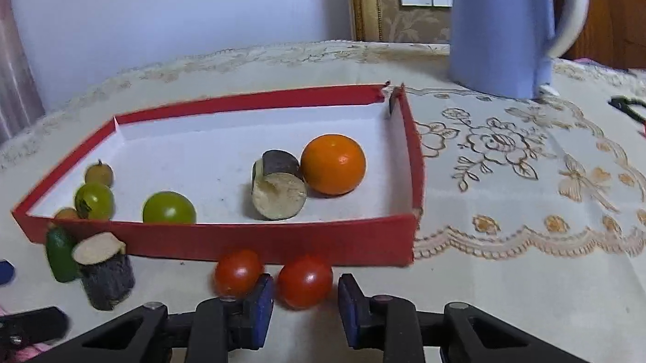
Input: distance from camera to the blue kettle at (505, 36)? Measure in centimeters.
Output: About 31.2 centimeters.
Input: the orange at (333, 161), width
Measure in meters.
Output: Maybe 0.042 meters.
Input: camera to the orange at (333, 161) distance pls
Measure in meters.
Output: 0.215 meters, roughly.
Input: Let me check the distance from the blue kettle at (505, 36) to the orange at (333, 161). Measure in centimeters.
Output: Approximately 28.3 centimeters.
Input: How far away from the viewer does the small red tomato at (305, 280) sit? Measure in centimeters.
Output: It's 15.6 centimeters away.
